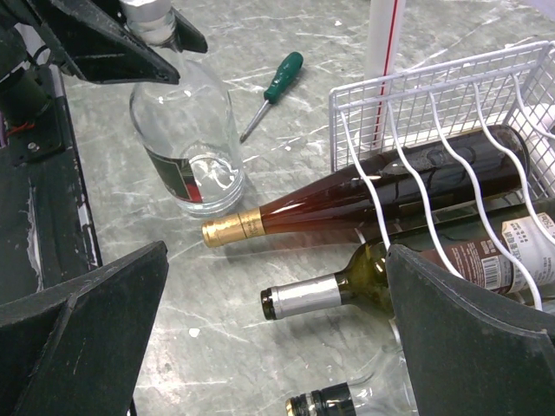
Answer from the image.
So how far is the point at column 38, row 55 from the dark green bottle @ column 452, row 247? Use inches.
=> ~25.8 inches
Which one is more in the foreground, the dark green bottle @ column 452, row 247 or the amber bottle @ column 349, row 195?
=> The dark green bottle, by the look of it.
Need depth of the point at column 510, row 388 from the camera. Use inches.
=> The point at column 510, row 388 sits about 2.5 inches away.
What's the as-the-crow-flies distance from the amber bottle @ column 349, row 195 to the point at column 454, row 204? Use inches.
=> ~4.0 inches
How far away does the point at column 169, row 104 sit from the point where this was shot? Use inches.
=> About 12.0 inches.
